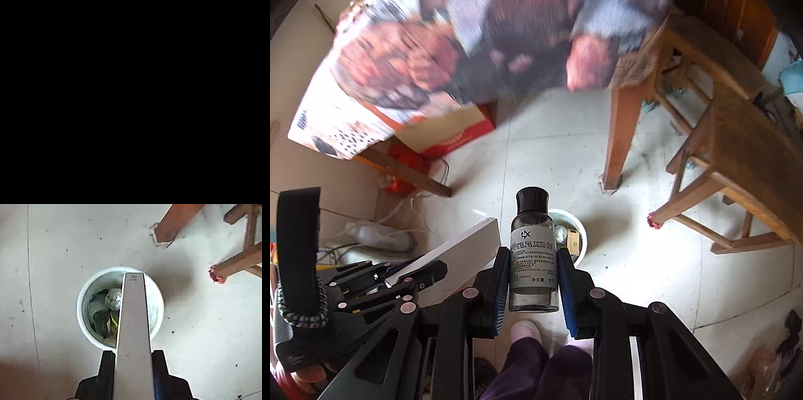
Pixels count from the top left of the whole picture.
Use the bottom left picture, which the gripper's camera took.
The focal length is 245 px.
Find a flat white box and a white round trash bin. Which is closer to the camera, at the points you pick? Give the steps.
Flat white box: pixel (133, 371), depth ≈ 9.7 cm
White round trash bin: pixel (83, 316), depth ≈ 50.8 cm
Comparison: 9.7 < 50.8
Closer: flat white box
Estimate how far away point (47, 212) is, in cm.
67.8
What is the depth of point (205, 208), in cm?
77.3
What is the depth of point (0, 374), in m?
0.60
